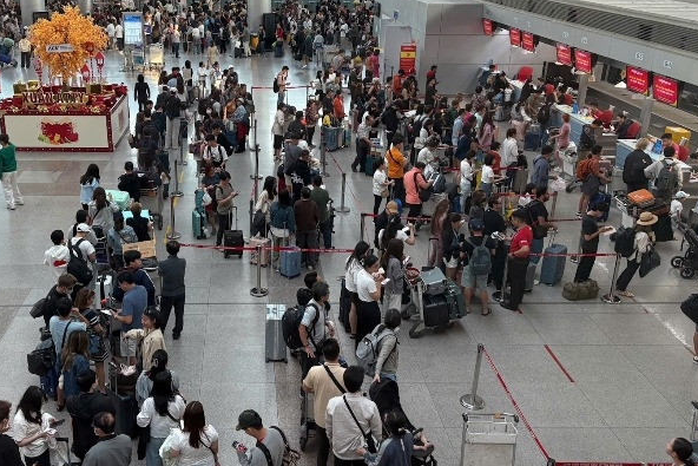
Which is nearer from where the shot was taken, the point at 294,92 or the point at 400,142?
the point at 400,142

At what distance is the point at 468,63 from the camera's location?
78.5 ft

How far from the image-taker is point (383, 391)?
22.0 feet

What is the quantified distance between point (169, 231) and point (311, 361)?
5.68 metres

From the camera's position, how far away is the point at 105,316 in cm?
801

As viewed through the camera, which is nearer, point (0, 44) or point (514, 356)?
point (514, 356)

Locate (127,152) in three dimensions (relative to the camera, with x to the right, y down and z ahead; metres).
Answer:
(-5.09, -1.85, 17.12)

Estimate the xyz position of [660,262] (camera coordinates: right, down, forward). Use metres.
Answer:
(4.87, 0.46, 11.66)

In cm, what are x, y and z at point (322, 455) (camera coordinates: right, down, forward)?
(-24, 200, 670)

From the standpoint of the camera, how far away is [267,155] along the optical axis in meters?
17.3

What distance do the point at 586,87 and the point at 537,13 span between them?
3.09m

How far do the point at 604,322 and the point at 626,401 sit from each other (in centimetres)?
196

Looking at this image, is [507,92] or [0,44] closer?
[507,92]

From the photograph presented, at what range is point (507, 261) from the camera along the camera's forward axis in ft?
33.0

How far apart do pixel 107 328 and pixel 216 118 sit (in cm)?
860

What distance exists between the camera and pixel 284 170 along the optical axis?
511 inches

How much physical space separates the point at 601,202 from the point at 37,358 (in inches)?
324

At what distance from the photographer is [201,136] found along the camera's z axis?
16.5m

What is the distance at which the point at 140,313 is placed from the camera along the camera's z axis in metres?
7.84

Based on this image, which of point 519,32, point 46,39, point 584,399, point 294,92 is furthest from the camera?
point 294,92

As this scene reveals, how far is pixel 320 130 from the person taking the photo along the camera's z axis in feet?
62.9

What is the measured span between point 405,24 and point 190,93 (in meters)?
9.27

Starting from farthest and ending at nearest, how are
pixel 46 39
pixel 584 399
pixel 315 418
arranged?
1. pixel 46 39
2. pixel 584 399
3. pixel 315 418
